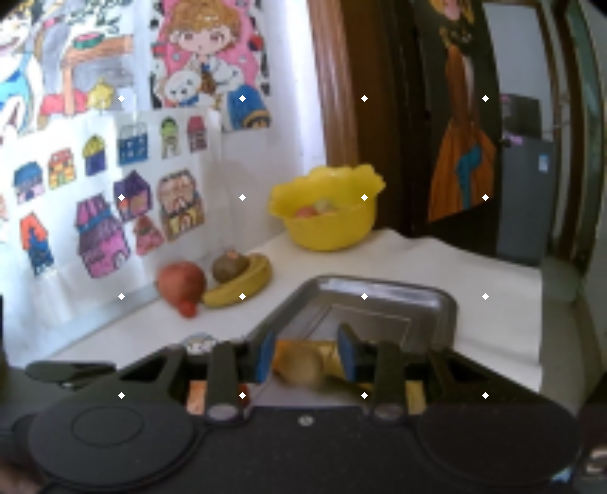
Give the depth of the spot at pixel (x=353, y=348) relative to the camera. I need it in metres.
0.101m
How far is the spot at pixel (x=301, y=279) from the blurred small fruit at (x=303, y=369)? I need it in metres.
0.191m
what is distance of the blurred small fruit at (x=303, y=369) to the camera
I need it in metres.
0.251m
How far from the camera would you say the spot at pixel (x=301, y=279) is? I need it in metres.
0.427m
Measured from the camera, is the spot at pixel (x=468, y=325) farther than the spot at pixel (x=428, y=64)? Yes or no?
no
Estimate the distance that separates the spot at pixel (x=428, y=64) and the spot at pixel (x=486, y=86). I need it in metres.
0.474m
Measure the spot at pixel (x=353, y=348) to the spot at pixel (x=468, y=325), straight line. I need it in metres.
0.250m
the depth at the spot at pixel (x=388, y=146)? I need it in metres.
0.643m
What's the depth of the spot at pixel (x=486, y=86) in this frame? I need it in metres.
0.852m
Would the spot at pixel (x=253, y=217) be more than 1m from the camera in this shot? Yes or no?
no
